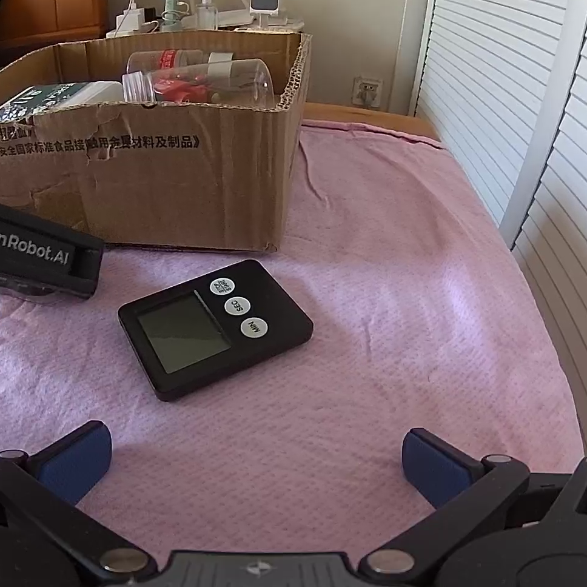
From the image, the width of the black digital timer is estimated at 6.8 cm.
The Euclidean distance from the black digital timer @ (207, 328) to the cardboard box @ (194, 176) measures 6.9 cm.
